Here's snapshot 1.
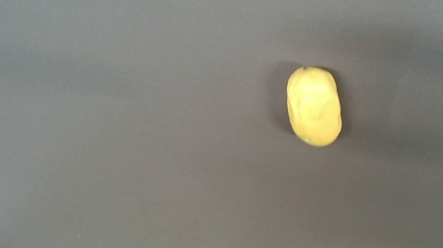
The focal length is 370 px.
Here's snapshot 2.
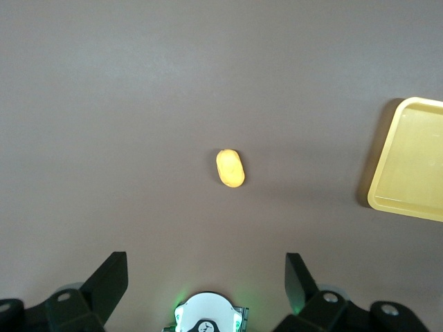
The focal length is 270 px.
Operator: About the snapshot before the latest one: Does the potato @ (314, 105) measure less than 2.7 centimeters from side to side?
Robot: Nope
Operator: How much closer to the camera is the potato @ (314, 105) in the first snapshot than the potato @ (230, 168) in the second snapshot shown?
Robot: 22.1 centimeters
